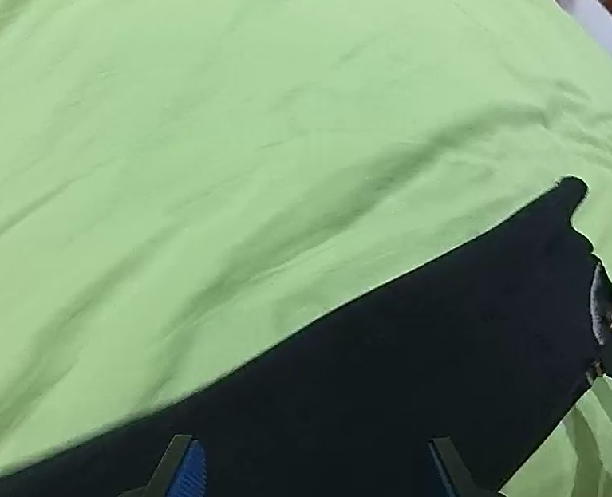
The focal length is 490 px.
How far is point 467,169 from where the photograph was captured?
31.6 cm

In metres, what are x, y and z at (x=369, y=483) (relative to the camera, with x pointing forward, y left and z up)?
(0.208, -0.030, -0.108)

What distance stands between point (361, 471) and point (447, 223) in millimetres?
154

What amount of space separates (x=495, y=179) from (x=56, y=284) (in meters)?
0.278

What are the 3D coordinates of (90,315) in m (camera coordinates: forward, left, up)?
(0.201, 0.095, -0.027)

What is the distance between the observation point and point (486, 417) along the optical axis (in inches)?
9.48

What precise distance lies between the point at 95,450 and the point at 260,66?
0.231 meters

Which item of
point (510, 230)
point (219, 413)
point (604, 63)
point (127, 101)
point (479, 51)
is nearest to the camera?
point (219, 413)

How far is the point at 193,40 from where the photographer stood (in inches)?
10.96

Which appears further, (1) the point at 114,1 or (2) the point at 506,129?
(2) the point at 506,129

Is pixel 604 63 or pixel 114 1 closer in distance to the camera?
pixel 114 1

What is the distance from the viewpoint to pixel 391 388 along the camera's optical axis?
233 mm

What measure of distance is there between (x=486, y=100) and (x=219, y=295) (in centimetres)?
26.6

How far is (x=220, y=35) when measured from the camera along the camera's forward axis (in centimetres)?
28.7

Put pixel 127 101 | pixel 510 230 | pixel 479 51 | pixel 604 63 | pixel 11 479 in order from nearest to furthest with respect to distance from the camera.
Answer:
pixel 11 479
pixel 127 101
pixel 510 230
pixel 479 51
pixel 604 63

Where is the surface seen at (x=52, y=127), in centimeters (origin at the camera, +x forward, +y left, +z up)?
(22.7, 13.0, 6.7)

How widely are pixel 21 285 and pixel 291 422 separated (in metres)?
0.137

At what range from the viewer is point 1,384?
0.173 meters

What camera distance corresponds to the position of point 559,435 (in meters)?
0.274

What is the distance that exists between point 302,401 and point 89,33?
0.782ft

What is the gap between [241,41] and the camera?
0.956 feet

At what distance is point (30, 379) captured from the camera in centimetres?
17.9

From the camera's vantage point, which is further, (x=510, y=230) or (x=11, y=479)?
(x=510, y=230)
